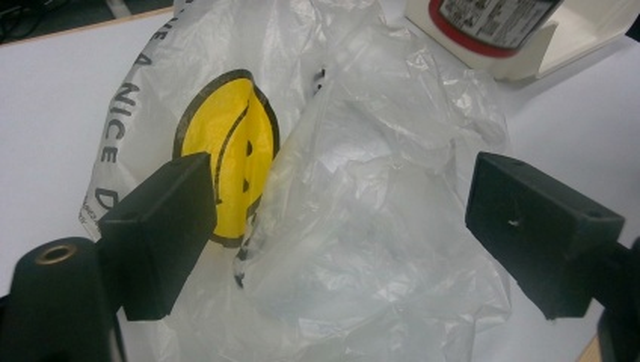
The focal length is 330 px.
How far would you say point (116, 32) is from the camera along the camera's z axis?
1.179 feet

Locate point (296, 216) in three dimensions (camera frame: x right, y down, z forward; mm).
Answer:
(-14, 21, 195)

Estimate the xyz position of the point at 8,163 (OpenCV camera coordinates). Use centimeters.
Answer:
(-24.4, -1.4, 25.5)

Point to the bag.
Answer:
[363,151]

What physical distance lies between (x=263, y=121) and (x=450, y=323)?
0.588 ft

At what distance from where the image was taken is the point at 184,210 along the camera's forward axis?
0.082 meters

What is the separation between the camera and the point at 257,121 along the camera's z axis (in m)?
0.242

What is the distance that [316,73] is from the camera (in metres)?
0.264

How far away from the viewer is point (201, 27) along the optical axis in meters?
0.211

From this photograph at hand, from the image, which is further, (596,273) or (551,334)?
(551,334)

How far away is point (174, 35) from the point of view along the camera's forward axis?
0.202 meters

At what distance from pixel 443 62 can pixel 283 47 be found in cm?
23.8

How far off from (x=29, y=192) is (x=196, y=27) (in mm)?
179

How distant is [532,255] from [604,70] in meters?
0.521

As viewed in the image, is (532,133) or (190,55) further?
(532,133)

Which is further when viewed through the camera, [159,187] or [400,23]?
[400,23]

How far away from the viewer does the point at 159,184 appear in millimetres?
79

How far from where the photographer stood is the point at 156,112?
18.6cm
